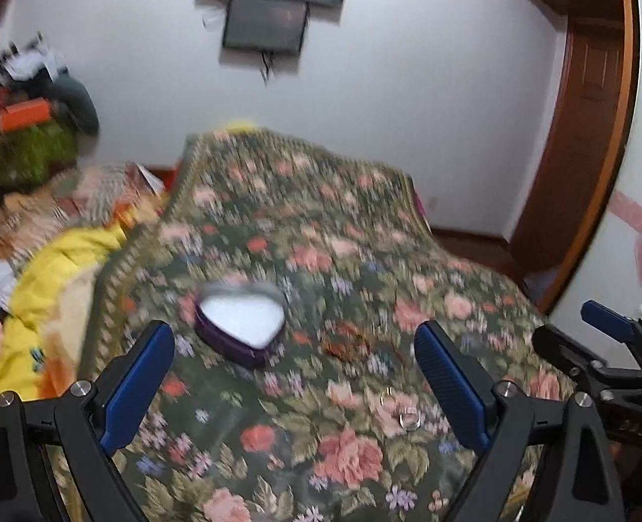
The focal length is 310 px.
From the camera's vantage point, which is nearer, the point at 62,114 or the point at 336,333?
the point at 336,333

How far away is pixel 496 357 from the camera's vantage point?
0.298m

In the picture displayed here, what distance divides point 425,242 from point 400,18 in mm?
1333

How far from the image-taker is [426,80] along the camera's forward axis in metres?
1.485

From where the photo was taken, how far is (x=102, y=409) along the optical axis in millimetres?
60

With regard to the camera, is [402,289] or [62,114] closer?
[402,289]

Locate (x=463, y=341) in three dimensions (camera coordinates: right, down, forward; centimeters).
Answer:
(17.3, 9.9, 33.5)

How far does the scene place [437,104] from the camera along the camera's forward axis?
1580mm

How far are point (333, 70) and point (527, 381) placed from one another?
1598mm

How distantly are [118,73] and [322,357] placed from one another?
5.691 feet

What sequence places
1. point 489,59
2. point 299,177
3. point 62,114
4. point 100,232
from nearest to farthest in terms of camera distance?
1. point 100,232
2. point 299,177
3. point 62,114
4. point 489,59

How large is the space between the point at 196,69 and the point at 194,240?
4.387 ft

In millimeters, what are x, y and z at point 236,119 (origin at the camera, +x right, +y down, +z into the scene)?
(-441, -745, 1460)

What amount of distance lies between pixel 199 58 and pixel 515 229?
2.443 meters

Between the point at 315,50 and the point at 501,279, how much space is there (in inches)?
56.15

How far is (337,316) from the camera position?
0.376 meters

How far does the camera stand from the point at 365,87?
147.3cm

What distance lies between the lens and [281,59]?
1.317 metres

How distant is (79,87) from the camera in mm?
1003

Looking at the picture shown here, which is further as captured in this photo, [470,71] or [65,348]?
[470,71]

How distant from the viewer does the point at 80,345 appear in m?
0.268

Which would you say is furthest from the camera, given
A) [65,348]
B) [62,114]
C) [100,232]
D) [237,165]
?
[62,114]

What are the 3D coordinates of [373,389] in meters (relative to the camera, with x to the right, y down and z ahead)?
(0.056, 0.133, 0.296)
